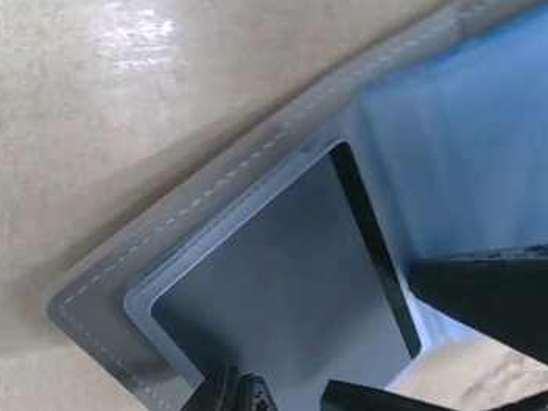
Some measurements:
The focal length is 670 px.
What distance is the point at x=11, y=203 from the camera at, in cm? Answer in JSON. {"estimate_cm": 12.6}
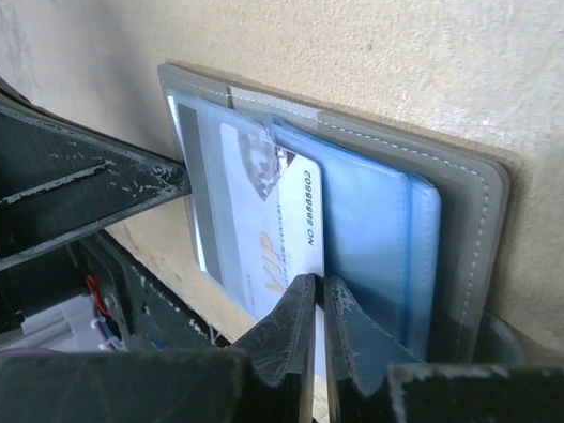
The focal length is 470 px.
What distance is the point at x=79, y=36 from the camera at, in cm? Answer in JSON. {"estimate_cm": 27.8}
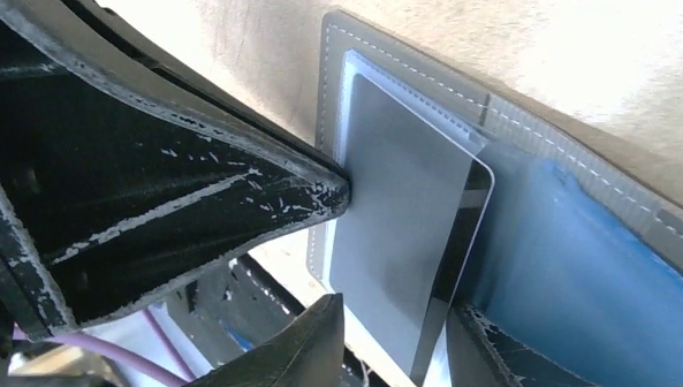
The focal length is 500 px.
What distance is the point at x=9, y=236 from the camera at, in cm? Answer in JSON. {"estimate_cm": 10.3}
